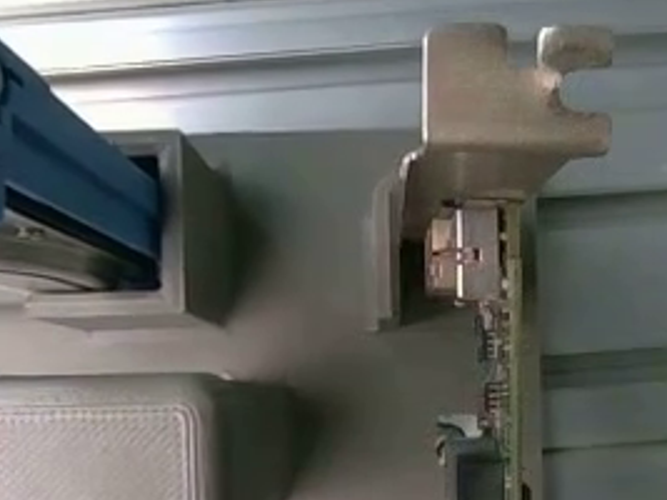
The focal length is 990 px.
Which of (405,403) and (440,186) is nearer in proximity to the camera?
(440,186)

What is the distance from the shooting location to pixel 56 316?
0.21m

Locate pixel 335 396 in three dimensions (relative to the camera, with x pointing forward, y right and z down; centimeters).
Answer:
(24.1, 0.1, 3.6)

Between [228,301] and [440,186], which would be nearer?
[440,186]

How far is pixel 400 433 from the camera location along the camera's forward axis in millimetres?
239

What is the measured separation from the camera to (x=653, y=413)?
0.24 m

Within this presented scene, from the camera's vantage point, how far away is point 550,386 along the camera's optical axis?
0.797ft

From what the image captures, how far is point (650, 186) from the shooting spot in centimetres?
24.7

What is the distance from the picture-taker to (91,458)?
0.10 metres

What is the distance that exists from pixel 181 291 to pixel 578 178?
0.10 metres

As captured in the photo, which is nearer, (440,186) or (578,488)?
(440,186)

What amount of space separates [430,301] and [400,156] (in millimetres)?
39

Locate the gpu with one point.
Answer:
(493, 416)

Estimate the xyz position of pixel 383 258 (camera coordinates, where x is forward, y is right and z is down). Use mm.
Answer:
(206, 11, 2)

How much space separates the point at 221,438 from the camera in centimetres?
10.5

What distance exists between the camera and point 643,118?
0.25 m

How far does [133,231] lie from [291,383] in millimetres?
65

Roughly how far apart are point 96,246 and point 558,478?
0.13m
